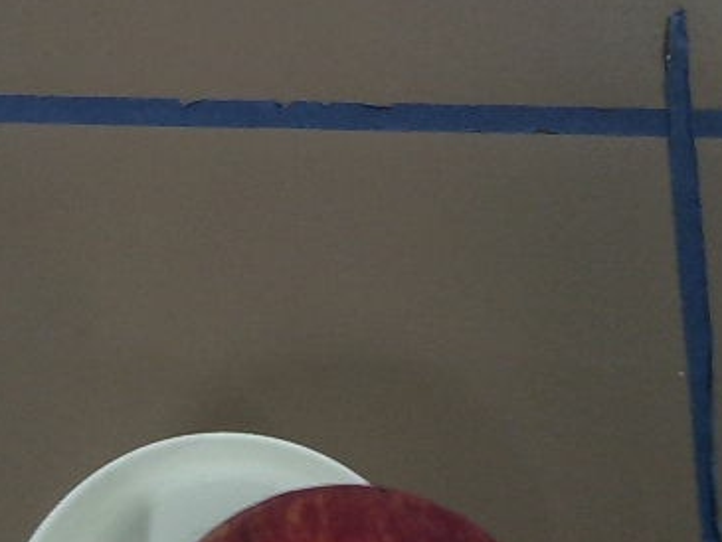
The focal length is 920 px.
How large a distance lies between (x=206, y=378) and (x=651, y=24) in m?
0.193

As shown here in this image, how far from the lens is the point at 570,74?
0.318 m

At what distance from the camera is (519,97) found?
0.315m

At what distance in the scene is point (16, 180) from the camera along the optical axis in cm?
29.0

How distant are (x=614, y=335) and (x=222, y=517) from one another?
138 mm

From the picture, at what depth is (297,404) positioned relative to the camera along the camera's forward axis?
0.291 m

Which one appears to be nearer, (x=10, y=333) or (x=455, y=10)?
(x=10, y=333)

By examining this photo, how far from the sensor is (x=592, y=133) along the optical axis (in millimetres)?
316

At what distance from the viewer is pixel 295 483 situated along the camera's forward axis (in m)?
0.264

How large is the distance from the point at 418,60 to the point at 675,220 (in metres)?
0.100

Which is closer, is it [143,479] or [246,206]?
[143,479]

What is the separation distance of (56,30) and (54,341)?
10.4 cm

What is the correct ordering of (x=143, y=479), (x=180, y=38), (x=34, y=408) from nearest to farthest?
(x=143, y=479), (x=34, y=408), (x=180, y=38)

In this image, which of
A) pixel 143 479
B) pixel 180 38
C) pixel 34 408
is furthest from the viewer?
pixel 180 38

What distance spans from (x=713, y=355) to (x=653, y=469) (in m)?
0.042

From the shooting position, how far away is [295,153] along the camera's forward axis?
302 millimetres

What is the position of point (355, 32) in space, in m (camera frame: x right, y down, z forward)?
(-0.002, -0.081, 0.311)

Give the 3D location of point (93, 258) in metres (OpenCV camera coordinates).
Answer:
(-0.086, -0.004, 0.290)

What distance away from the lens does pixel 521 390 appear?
11.84 inches

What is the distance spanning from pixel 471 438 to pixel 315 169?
0.100 meters

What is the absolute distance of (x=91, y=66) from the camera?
298 millimetres

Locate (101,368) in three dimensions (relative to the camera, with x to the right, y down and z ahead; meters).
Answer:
(-0.082, 0.031, 0.285)
